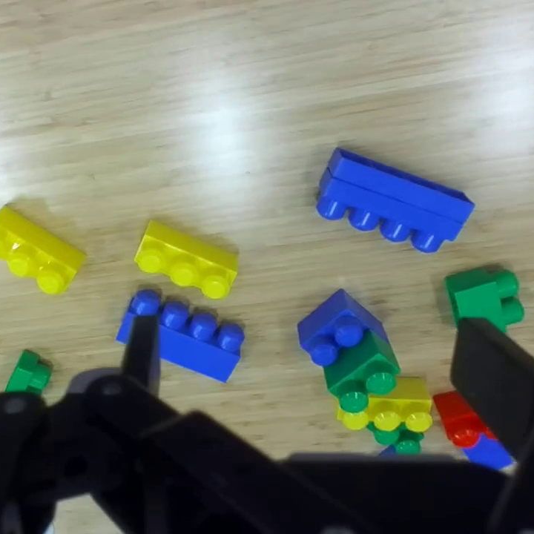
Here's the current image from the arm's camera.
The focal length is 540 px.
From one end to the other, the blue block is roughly 14 cm.
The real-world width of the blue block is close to 6 cm.
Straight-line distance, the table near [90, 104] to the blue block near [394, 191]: 28 cm.
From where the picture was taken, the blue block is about 48 cm away.
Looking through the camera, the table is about 49 cm away.
